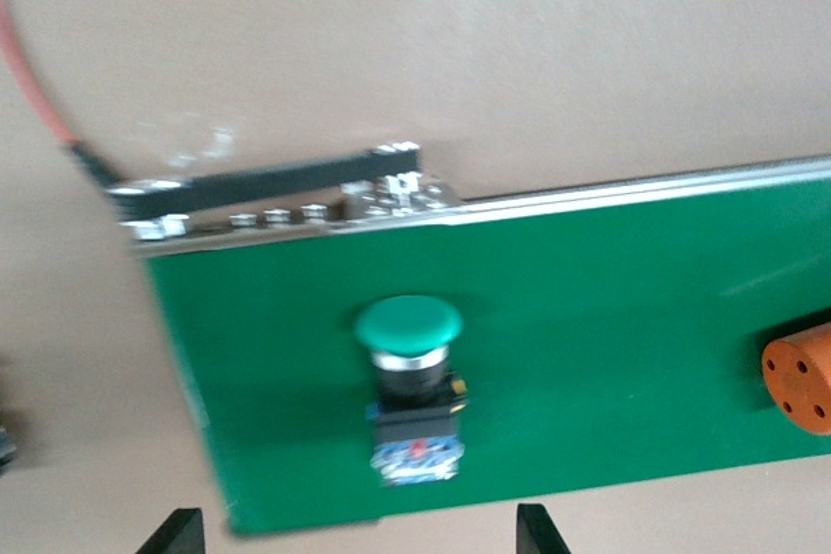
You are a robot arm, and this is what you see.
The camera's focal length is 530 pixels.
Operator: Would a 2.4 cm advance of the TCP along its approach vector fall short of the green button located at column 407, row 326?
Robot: Yes
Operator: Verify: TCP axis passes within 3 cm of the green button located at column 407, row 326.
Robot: No
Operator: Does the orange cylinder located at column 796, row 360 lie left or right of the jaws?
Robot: From what I can see, right.
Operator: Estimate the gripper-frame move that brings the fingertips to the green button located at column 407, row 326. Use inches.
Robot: In the tool frame, the offset from the fingertips to the green button located at column 407, row 326 is 0.6 in to the right, 2.1 in up and 2.2 in forward.
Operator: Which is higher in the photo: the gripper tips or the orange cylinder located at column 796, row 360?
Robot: The orange cylinder located at column 796, row 360 is higher in the photo.
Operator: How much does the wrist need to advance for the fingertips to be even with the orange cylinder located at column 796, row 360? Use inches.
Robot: Estimated 2.6 in.
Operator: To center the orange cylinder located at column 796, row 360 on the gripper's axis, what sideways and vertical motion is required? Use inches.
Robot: Move the gripper 7.2 in to the right and 1.5 in up.
